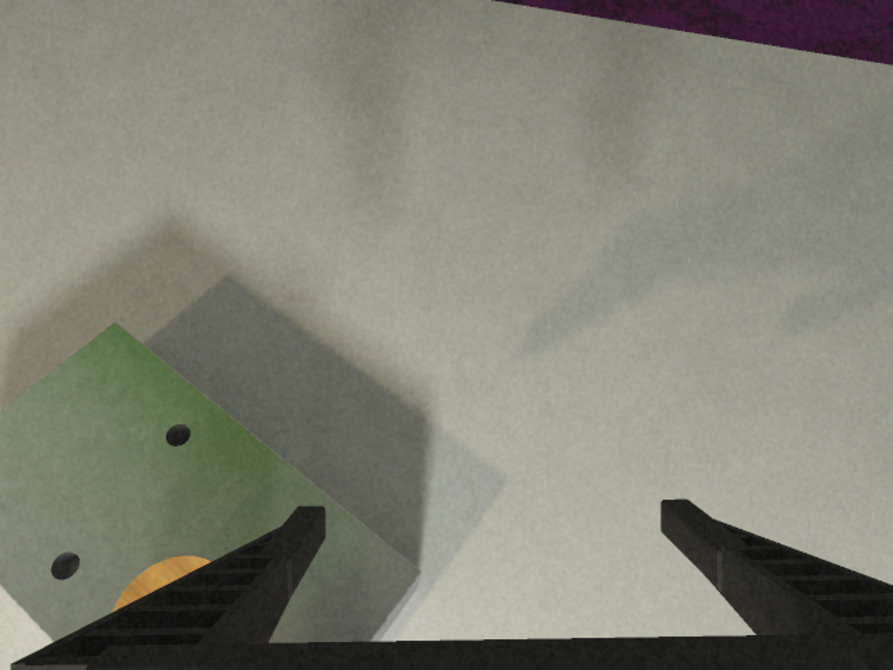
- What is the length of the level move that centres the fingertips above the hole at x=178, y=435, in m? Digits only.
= 0.114
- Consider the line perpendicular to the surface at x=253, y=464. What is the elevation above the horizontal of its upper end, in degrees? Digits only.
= 90
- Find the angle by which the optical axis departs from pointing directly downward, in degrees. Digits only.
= 31
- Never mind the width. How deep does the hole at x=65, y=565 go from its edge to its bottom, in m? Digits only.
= 0.009
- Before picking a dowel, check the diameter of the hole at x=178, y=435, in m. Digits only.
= 0.009
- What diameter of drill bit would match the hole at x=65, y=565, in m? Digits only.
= 0.009
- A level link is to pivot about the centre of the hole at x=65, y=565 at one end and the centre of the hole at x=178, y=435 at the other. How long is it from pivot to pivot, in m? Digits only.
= 0.052
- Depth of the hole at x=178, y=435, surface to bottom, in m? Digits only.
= 0.014
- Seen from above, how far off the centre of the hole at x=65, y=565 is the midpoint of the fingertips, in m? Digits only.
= 0.132
